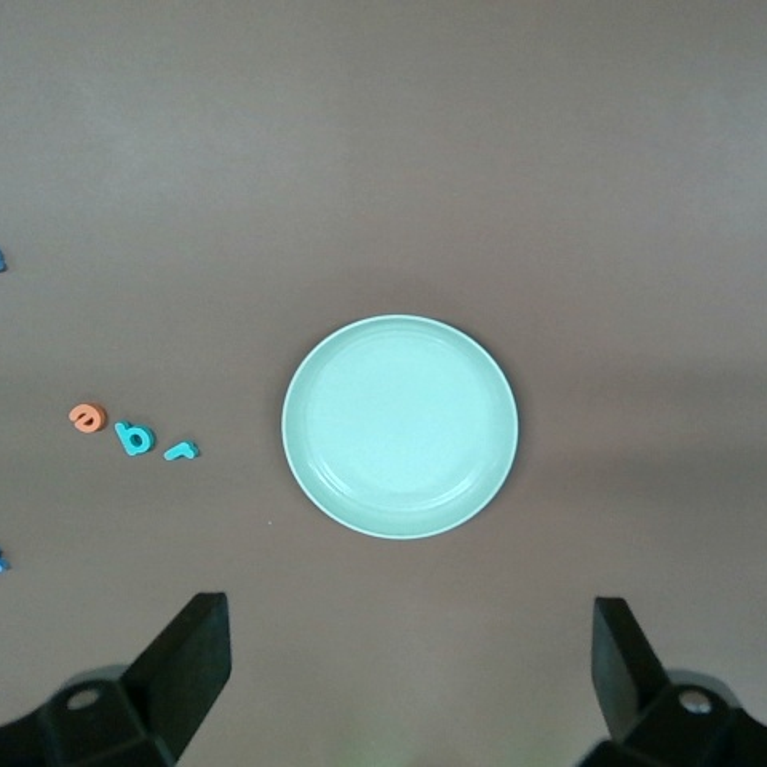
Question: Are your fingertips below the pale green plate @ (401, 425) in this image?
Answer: yes

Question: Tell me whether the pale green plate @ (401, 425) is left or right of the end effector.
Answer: left

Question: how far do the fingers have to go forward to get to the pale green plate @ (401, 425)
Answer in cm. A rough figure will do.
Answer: 38 cm

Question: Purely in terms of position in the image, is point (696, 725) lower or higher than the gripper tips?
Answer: lower

